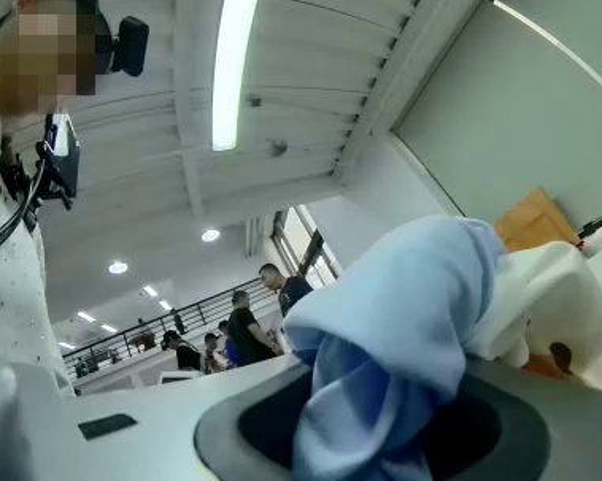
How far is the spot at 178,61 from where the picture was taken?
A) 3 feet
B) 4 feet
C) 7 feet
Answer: B
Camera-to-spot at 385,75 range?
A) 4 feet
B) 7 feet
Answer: B
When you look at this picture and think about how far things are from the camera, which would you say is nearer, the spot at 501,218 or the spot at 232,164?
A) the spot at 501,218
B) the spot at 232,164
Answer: A
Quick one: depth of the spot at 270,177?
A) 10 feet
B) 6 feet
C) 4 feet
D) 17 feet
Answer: A
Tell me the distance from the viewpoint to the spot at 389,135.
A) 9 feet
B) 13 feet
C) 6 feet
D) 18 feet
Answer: A
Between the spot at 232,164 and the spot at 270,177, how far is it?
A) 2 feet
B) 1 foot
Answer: A
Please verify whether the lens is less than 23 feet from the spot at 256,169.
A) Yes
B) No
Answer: A
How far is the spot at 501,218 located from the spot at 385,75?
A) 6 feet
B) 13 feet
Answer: A
